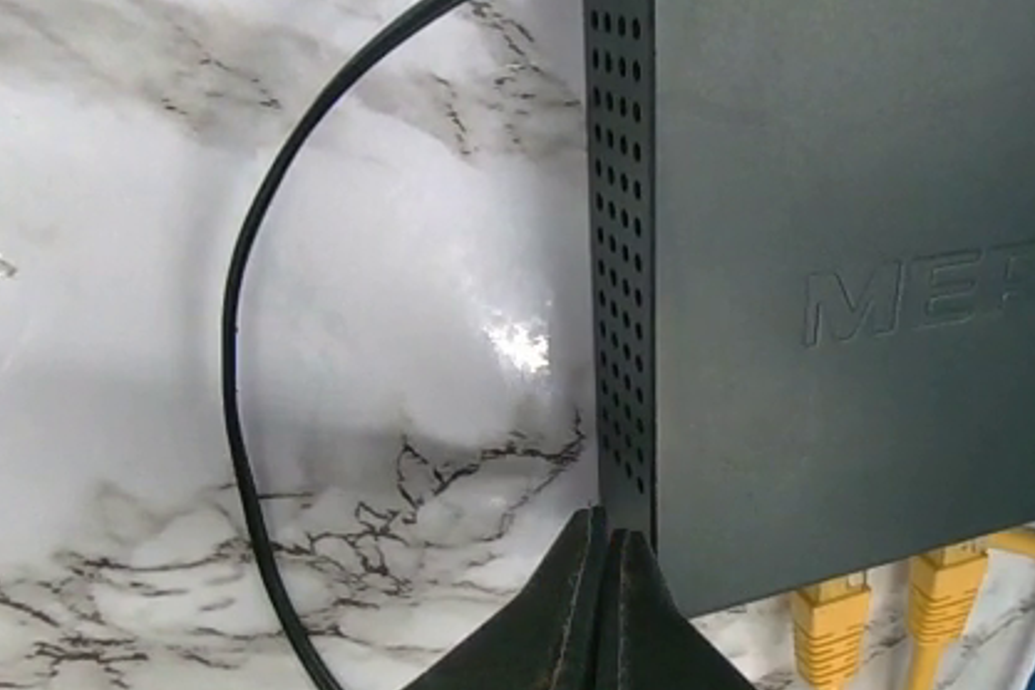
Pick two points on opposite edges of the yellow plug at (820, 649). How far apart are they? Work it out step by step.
Physical span ~ 1.3 cm
Opposite edges: (795, 649), (860, 649)
Apparent span = 860 - 795 = 65 px
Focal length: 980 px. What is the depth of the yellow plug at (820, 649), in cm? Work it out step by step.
Depth = focal length * physical span / apparent span = 980 * 1.3 / 65 = 19.6 cm
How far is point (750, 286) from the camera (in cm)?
13.5
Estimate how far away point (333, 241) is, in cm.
13.5
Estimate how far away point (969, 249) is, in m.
0.15
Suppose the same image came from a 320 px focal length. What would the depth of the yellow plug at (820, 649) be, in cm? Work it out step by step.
Depth = focal length * physical span / apparent span = 320 * 1.3 / 65 = 6.4 cm
